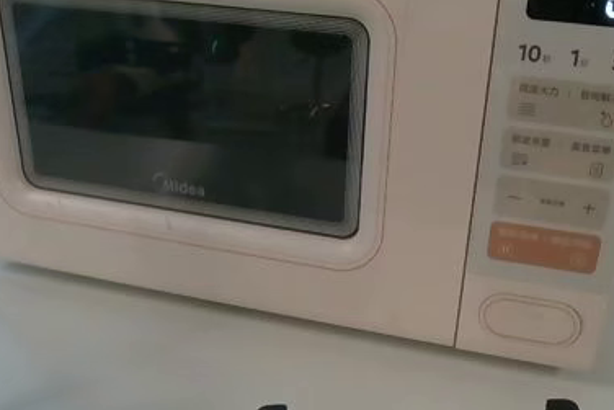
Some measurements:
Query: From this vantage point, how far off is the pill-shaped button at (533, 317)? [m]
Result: About 0.362 meters.
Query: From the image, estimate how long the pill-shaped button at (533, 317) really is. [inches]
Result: About 2.2 inches.
